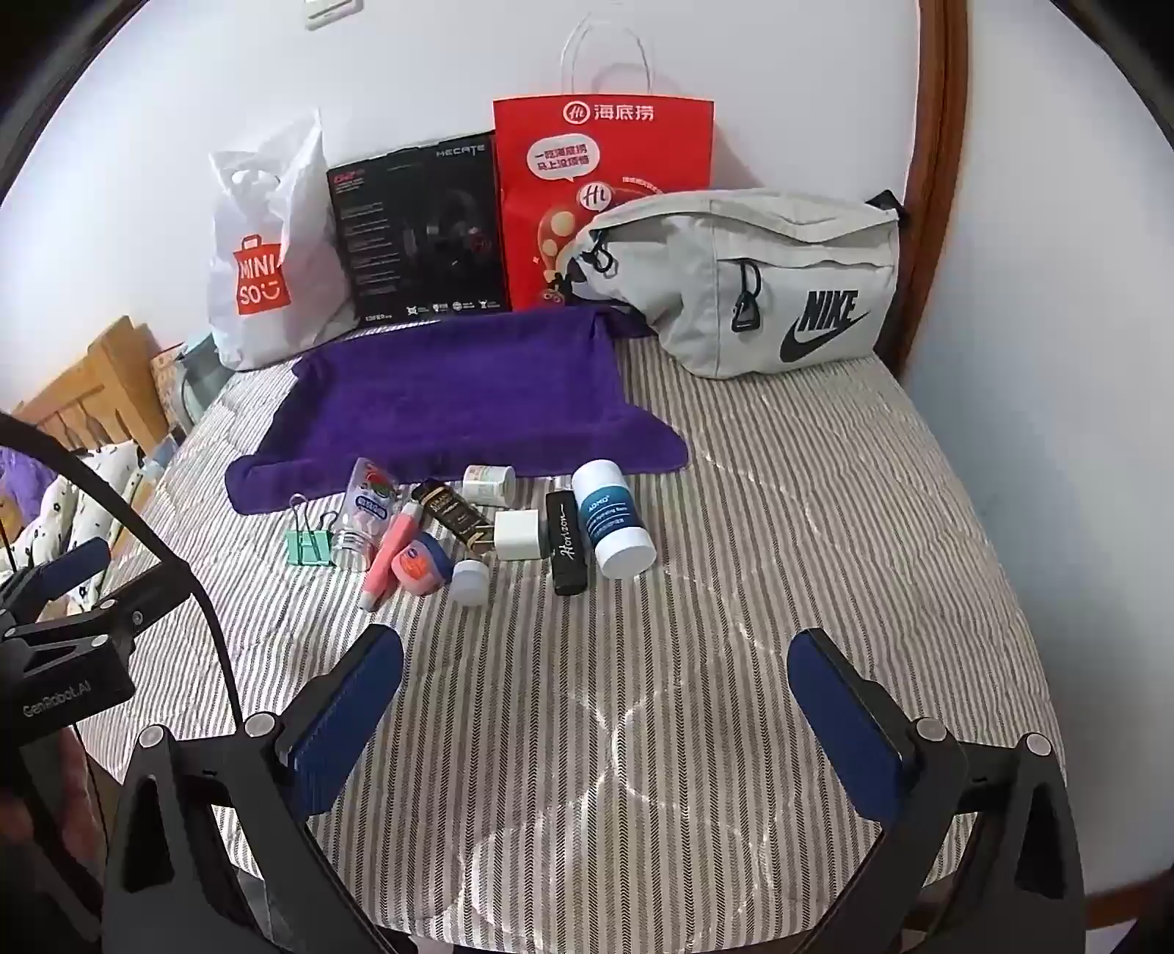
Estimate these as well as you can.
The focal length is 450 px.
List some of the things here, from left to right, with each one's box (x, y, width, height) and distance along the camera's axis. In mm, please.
- white plastic bag: [208, 114, 147, 256], 393 mm
- purple towel: [225, 307, 463, 207], 408 mm
- green binder clip: [285, 494, 53, 73], 288 mm
- black box: [328, 134, 180, 190], 432 mm
- clear plastic tube: [332, 457, 68, 115], 295 mm
- pink tube: [359, 500, 64, 112], 298 mm
- red paper bag: [494, 94, 220, 215], 366 mm
- white nike bag: [558, 189, 340, 189], 351 mm
- white blue bottle: [572, 459, 85, 120], 261 mm

